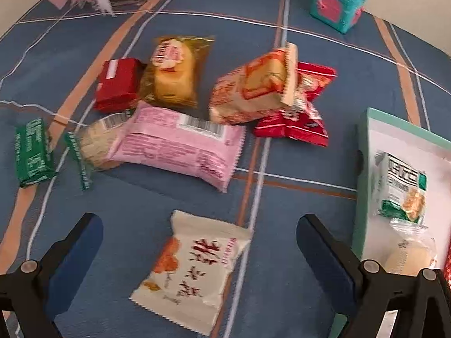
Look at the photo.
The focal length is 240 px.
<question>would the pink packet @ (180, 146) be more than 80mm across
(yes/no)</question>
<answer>no</answer>
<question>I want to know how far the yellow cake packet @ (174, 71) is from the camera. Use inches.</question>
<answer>Somewhere near 8.7in.</answer>
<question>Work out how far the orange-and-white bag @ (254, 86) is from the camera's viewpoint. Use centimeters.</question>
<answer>Roughly 17.8cm.</answer>
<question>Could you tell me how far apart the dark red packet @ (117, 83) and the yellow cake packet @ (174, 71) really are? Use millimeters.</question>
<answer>Approximately 65mm.</answer>
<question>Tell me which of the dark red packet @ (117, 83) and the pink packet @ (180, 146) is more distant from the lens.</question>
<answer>I think the dark red packet.</answer>
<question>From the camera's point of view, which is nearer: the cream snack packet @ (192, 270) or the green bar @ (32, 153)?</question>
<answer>The cream snack packet, I think.</answer>
